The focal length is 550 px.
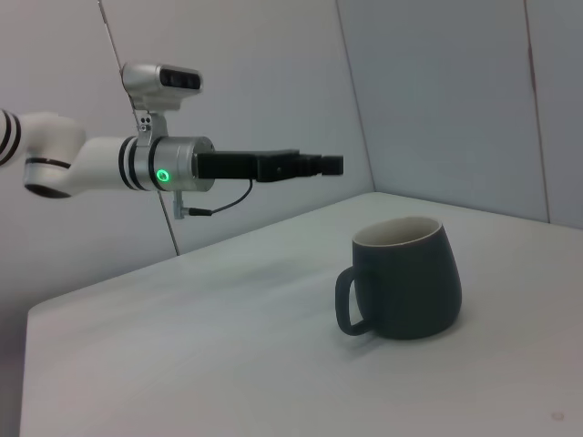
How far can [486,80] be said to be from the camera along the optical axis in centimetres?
68.0

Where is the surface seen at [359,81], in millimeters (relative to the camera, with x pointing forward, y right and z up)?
(947, 106, 237)

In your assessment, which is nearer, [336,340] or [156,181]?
[336,340]

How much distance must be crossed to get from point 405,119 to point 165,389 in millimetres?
558

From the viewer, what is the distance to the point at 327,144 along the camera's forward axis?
0.97 metres

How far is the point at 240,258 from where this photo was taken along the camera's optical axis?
0.80 m

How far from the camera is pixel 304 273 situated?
2.243 feet

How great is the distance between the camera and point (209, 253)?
0.86m

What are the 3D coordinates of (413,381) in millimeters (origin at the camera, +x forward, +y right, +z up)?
(416, 87, -121)

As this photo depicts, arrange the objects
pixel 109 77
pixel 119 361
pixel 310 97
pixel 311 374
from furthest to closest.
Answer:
pixel 310 97
pixel 109 77
pixel 119 361
pixel 311 374

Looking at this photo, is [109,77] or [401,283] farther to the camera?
[109,77]

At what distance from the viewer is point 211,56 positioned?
873mm

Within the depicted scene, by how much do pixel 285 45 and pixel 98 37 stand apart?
0.29m

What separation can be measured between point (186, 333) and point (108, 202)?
0.34m

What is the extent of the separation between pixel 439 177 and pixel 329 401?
49.5cm

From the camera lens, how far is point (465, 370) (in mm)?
415

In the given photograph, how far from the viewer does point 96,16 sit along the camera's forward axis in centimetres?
80.3

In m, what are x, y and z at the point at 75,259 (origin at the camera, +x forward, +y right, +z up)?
(0.839, -0.336, -0.061)

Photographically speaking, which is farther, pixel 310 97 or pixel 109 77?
pixel 310 97

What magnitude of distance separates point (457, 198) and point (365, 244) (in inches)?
13.49

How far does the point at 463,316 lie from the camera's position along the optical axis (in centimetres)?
49.4

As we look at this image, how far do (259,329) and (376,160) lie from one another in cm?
50.0

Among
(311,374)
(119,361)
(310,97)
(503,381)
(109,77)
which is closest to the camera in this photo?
(503,381)
